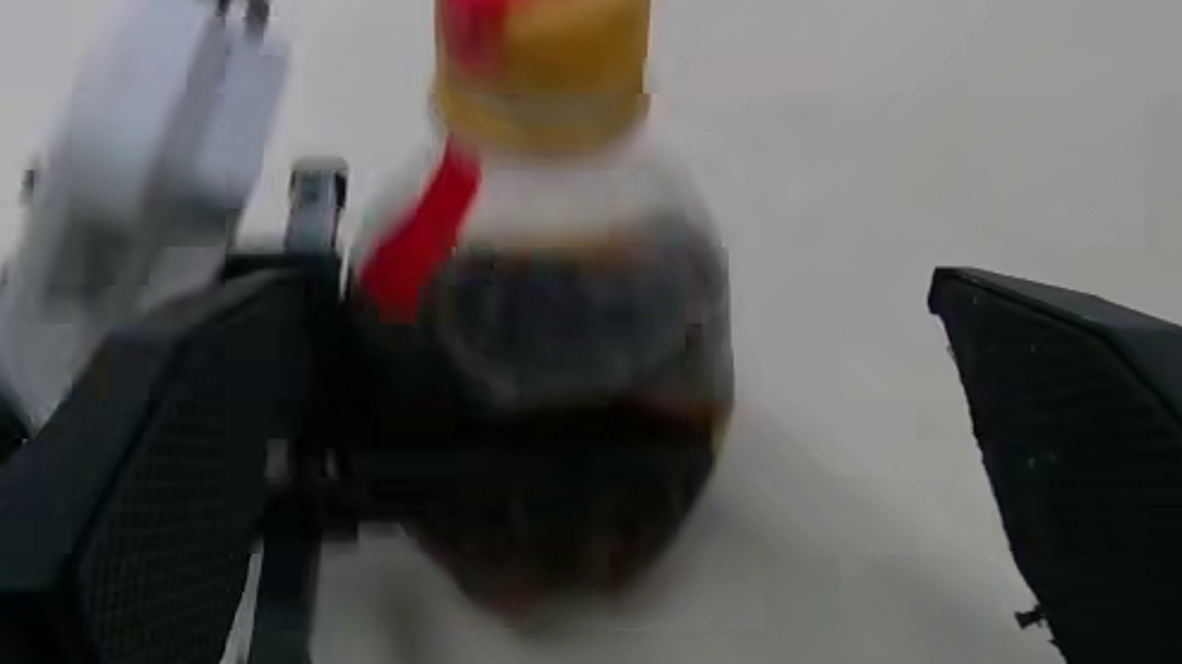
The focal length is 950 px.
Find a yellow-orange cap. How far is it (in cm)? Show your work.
Location: (543, 17)
Edges: (436, 21), (649, 25)
Size in the image = √((649 - 436)² + (25 - 21)²) = 213 px
Real size ≈ 2.7 cm
Distance from the camera = focal length × real size / size in the image = 950 × 2.7 / 213 = 12.0 cm
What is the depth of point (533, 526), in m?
0.176
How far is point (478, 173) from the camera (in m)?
0.131
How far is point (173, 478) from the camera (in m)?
0.071
